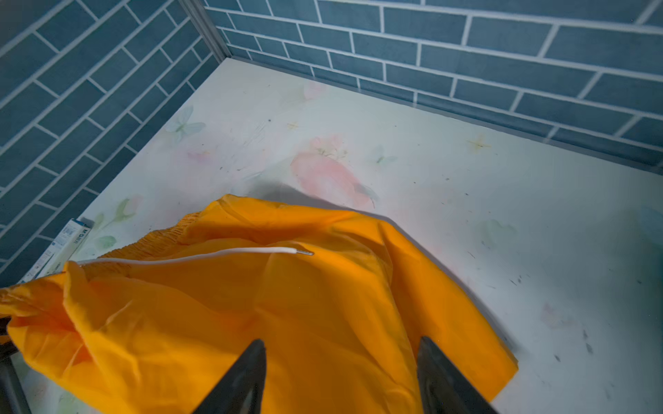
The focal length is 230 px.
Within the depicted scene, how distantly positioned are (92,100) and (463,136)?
0.732 metres

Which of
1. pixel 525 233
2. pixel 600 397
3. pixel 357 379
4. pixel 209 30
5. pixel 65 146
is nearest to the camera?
pixel 357 379

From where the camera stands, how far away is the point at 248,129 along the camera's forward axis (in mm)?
494

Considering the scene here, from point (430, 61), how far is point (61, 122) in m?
0.706

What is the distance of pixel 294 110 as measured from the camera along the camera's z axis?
19.18 inches

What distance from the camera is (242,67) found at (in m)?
0.591

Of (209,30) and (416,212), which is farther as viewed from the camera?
(209,30)

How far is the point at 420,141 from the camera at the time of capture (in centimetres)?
39.0

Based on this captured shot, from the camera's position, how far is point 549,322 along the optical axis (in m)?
0.259

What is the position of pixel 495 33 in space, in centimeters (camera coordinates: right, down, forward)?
(20.2, -21.7, 29.8)

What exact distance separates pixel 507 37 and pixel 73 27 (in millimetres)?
725

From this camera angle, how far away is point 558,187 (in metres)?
0.314

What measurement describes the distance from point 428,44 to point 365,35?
0.361 feet

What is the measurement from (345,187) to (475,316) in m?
0.239

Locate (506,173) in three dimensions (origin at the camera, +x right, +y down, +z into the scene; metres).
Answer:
(0.245, -0.057, 0.337)

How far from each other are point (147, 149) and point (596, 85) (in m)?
0.796

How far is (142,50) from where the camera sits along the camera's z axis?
523 mm

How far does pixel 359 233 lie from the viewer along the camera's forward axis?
0.314 metres

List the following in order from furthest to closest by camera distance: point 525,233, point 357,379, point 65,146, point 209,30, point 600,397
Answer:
point 209,30
point 65,146
point 525,233
point 600,397
point 357,379

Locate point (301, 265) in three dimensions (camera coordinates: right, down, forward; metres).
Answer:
(-0.037, 0.051, 0.254)

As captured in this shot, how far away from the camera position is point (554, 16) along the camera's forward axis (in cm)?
25.6

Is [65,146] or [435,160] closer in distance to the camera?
[435,160]

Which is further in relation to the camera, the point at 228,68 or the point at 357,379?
the point at 228,68
